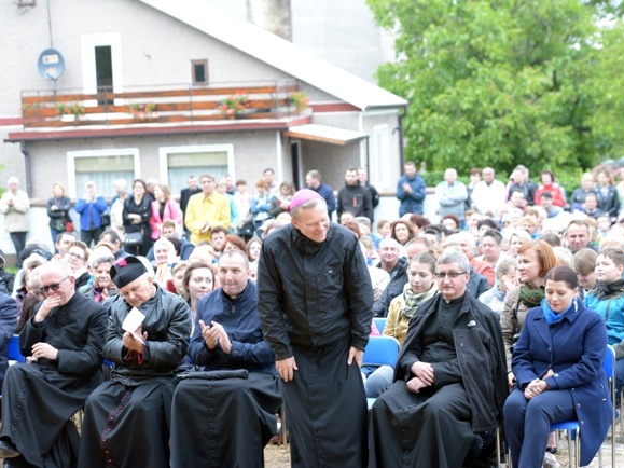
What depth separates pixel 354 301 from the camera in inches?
284

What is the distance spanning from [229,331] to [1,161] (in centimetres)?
1887

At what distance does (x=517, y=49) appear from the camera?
2988cm

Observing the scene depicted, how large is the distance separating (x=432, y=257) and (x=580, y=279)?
4.42ft

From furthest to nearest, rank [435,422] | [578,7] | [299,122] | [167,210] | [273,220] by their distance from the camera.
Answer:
[578,7], [299,122], [167,210], [273,220], [435,422]

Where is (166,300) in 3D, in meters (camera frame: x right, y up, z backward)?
(-1.03, -0.47, -7.95)

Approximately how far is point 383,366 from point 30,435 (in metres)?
2.60

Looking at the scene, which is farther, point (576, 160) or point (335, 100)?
point (576, 160)

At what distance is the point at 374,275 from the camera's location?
983 centimetres

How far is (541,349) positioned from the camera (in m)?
7.43

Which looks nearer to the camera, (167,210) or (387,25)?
(167,210)

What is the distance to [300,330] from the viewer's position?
23.7 feet

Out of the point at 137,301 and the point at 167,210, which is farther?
the point at 167,210

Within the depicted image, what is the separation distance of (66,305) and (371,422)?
253 centimetres

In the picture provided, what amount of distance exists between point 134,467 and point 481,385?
2463 millimetres

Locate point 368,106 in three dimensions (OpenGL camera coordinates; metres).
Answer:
(1.21, 2.76, -24.33)

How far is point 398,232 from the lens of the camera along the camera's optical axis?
12.0 metres

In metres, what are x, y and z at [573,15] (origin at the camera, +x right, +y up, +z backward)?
(6.75, 5.63, -29.03)

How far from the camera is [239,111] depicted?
23.4m

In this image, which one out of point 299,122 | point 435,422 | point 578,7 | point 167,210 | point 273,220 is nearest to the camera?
point 435,422

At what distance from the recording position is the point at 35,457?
26.6 ft

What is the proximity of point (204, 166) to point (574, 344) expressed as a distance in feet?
56.4

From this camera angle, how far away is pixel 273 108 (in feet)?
77.3
